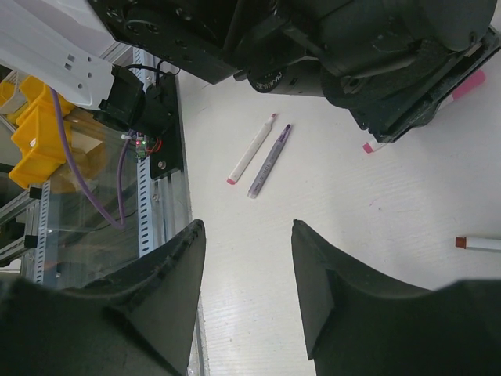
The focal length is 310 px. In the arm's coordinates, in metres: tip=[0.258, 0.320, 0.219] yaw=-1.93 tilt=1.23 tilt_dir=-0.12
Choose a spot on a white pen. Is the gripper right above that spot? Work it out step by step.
White pen: pixel (264, 129)
Where the gripper would land: (357, 253)
Offset right in the picture ≈ -0.103 m
Offset up in the picture ≈ 0.164 m
Picture right, in the arm's axes = (cos(yaw), sin(yaw)) = (cos(-1.93), sin(-1.93)) = (-0.352, -0.936)
Picture up, in the arm's axes = (-sin(yaw), cos(yaw)) = (0.936, -0.352)
Move = offset right · picture right + offset up · picture up = -0.103 · (-0.352, -0.936) + 0.164 · (0.936, -0.352) = (0.190, 0.039) m
Goal = tip + move = (0.258, 0.320) + (0.190, 0.039) = (0.448, 0.359) m
Length of the move = √(0.190² + 0.039²) = 0.194 m
Lined up (within 0.02 m)? 0.194 ≥ 0.02, so no
